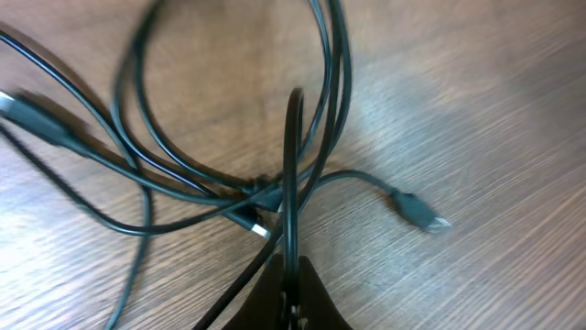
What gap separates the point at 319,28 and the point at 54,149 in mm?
148

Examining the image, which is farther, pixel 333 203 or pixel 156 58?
pixel 333 203

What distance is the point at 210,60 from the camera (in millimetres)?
153

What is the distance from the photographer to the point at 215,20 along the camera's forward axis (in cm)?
15.4

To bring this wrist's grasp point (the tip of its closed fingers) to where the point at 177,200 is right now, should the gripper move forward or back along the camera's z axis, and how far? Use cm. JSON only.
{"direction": "forward", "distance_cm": 5.1}

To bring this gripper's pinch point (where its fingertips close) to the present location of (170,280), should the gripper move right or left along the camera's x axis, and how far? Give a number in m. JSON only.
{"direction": "left", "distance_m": 0.059}

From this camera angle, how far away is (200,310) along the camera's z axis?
0.149m

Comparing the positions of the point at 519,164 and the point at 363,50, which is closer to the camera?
the point at 363,50

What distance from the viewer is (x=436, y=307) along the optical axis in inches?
7.95

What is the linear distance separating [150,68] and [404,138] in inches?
6.05

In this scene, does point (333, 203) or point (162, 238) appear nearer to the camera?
point (162, 238)

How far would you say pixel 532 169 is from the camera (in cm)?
23.9

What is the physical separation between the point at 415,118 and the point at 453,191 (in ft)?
0.196

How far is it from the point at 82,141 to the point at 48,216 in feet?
0.116

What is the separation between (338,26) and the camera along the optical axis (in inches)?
7.02

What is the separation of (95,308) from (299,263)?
0.362 ft

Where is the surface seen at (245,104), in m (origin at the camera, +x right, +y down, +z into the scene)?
(-0.025, -0.033, 0.159)

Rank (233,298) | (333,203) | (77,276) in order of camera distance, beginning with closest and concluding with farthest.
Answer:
1. (77,276)
2. (233,298)
3. (333,203)

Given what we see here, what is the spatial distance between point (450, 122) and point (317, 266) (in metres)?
0.136

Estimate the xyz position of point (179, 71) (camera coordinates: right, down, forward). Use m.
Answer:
(-0.057, -0.047, 0.148)

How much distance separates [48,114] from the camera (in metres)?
0.125

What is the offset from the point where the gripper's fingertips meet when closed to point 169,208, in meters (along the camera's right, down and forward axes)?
(-0.060, -0.013, 0.050)

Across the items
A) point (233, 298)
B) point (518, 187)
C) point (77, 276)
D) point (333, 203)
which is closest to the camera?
point (77, 276)

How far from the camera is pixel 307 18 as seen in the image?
0.172 metres

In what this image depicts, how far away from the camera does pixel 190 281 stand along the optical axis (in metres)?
0.148

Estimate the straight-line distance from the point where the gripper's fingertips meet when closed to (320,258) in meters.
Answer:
0.082

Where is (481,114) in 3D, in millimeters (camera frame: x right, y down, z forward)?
(140, -39, 219)
